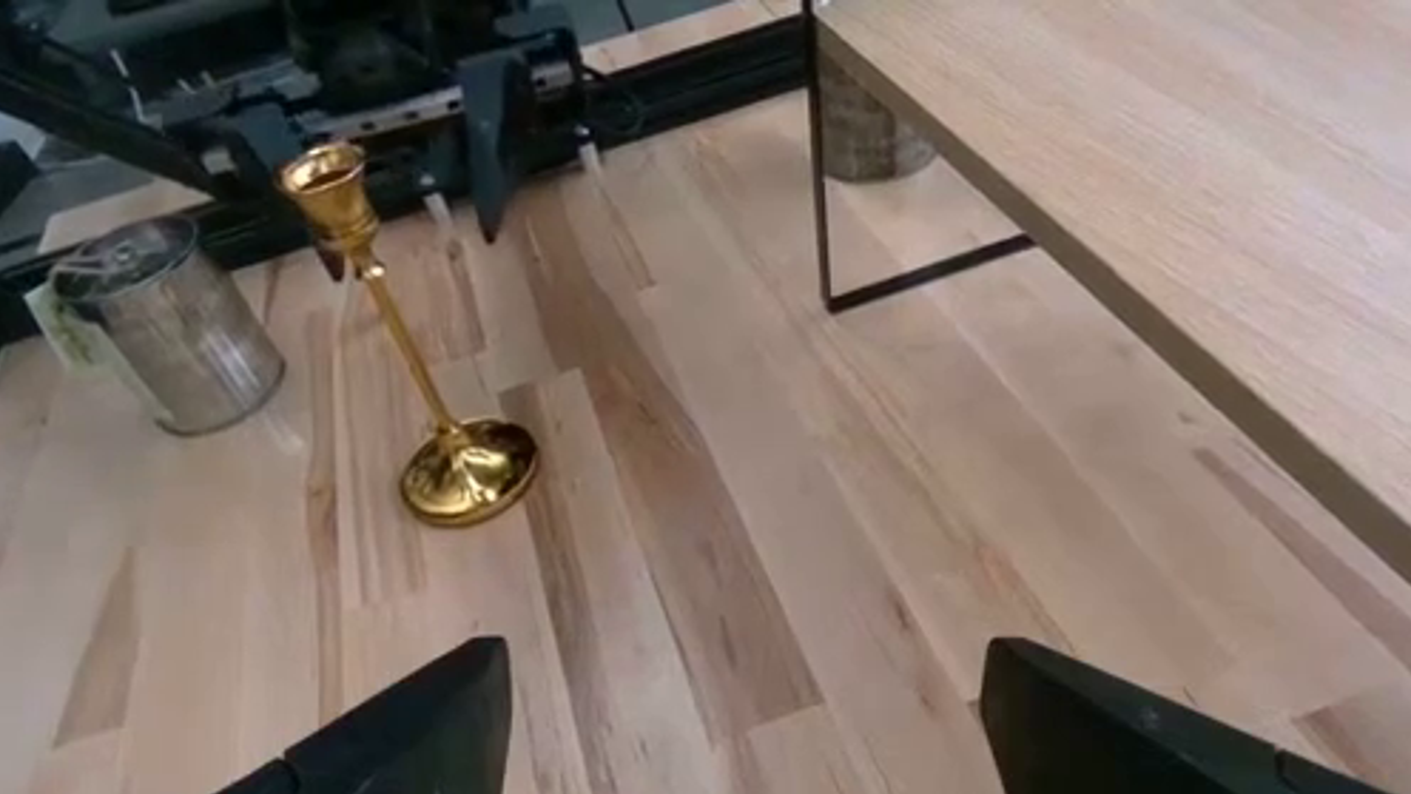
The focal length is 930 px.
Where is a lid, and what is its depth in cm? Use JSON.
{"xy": [126, 257], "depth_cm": 47.3}
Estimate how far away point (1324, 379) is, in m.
0.198
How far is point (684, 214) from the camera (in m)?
0.570
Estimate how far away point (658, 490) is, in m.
0.419
